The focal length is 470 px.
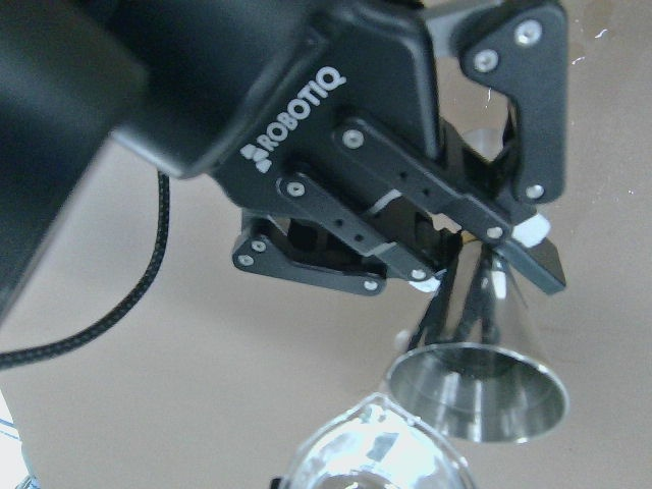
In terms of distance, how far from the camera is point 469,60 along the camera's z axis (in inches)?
4.30

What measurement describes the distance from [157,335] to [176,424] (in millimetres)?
172

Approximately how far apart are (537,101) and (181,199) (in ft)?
1.406

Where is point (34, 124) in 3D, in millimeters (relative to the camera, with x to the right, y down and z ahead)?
(-44, -18, 71)

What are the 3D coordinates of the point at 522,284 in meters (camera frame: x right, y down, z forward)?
(0.173, 0.037, 0.418)

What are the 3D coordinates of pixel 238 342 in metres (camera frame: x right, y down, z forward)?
(-0.107, 0.121, 0.572)

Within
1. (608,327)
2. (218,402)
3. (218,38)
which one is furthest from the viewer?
(218,402)

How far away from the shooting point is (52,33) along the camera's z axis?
72mm

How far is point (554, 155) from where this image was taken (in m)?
0.125

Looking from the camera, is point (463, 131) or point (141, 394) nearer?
point (463, 131)

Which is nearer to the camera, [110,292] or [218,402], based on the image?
[110,292]

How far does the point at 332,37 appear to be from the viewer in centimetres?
11.1

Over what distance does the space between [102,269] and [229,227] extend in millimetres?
208

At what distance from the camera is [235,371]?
600 mm

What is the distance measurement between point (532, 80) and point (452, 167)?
0.035m

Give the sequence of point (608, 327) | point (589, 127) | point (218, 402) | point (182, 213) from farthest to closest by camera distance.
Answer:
point (218, 402), point (182, 213), point (608, 327), point (589, 127)

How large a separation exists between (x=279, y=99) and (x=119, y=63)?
0.170 feet

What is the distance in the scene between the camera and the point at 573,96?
33.5 cm

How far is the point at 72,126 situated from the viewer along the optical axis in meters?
0.073

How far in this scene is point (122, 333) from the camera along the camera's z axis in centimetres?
63.6

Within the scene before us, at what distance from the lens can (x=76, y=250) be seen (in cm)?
58.3

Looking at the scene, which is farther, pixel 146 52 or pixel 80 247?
pixel 80 247

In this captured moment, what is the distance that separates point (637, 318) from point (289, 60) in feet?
1.357
